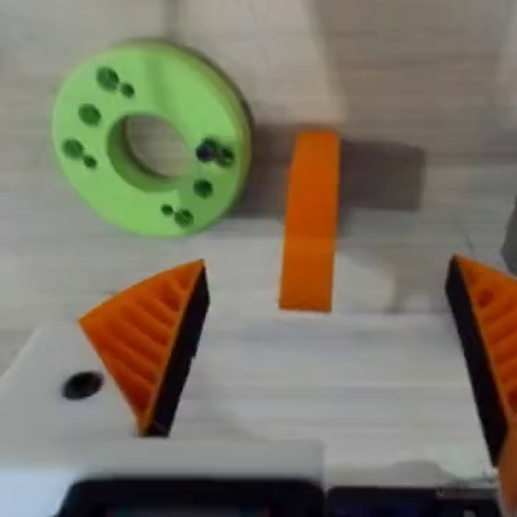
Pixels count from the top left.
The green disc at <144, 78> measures 9 centimetres across.
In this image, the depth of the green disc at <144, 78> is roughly 22 centimetres.
